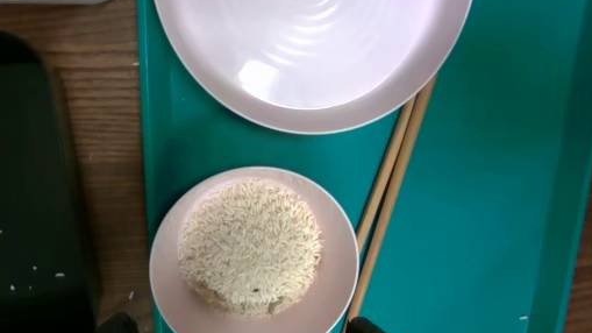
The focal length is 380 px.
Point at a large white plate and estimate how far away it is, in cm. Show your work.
Position in the image: (313, 57)
Edge pixels: (182, 61), (443, 61)
Apparent size = 443 - 182 = 261 px
Actual size: about 15.5 cm
Depth = focal length * actual size / apparent size = 380 * 15.5 / 261 = 22.6 cm
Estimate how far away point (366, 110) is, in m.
0.23
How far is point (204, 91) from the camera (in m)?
0.24
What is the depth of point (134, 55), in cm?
23.0
